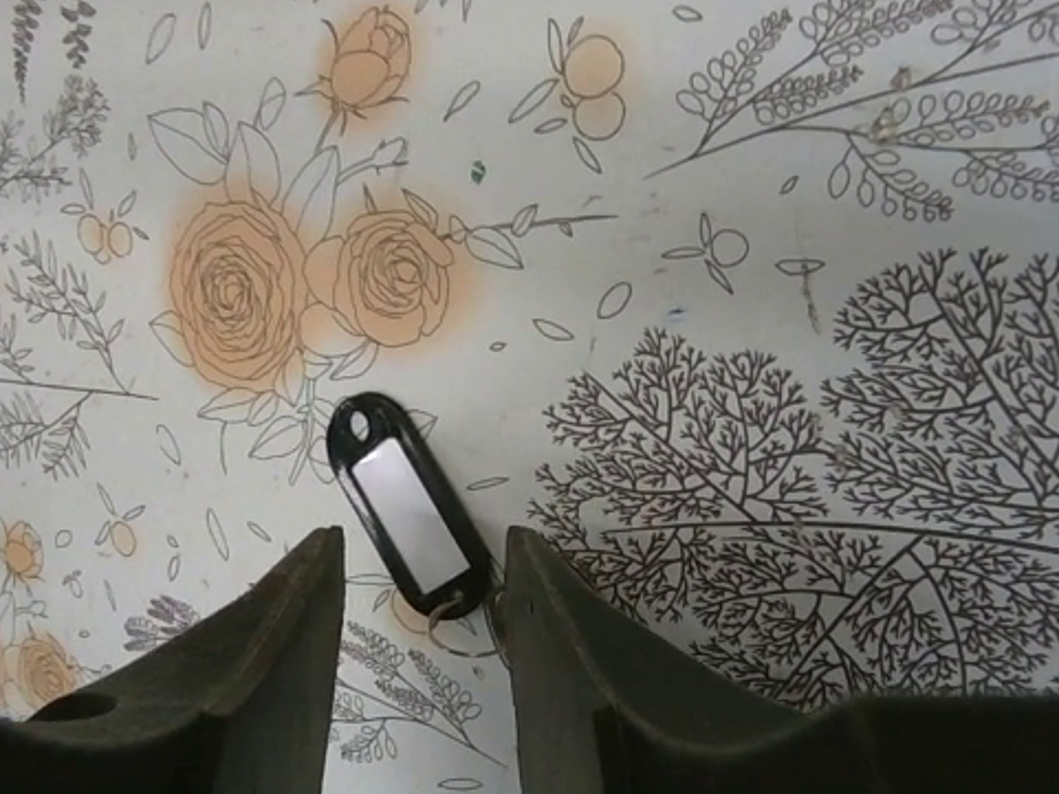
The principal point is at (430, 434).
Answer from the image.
[request] From the gripper camera's point of view, where exactly is the black-framed oblong plastic tag? Please answer with x, y, z in centimetres using the axes x right, y down, z forward.
[reply] [-0.3, 1.6, 17.2]
